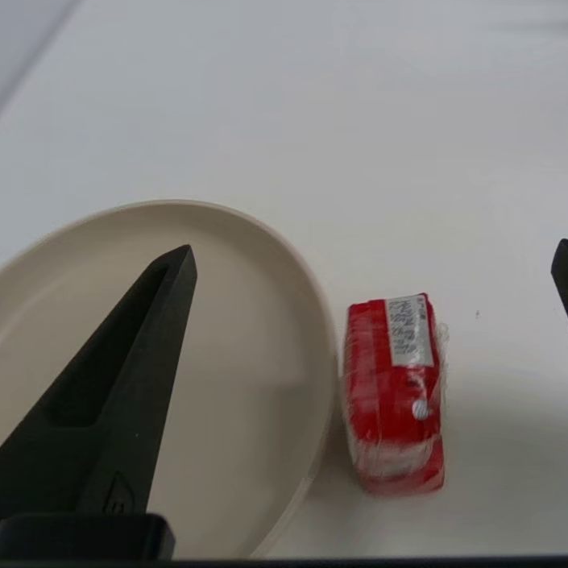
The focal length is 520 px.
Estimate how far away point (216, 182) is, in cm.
34.6
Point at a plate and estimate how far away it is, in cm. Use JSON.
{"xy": [252, 310], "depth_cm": 28.5}
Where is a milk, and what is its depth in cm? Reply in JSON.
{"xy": [394, 391], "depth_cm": 17.4}
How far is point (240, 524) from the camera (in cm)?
22.6
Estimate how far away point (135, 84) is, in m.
0.421
